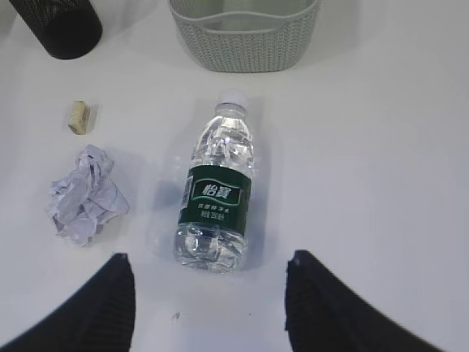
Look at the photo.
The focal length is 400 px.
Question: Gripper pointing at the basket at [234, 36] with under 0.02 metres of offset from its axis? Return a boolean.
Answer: false

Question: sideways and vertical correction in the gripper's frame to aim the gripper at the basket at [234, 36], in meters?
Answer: 0.032 right; 0.040 up

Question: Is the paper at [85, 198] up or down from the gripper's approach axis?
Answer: down

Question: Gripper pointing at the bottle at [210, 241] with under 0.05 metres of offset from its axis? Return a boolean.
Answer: false

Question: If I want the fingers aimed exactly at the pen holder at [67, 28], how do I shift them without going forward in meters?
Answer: 0.156 left; 0.041 up

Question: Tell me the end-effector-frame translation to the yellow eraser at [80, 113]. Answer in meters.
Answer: 0.135 left; 0.043 down; 0.340 forward

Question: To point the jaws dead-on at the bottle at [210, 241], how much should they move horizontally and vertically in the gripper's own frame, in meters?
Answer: 0.006 right; 0.108 down

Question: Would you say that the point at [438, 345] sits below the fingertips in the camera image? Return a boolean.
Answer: true

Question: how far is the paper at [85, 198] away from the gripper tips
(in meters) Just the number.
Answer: 0.275

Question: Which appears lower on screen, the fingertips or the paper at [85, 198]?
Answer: the fingertips

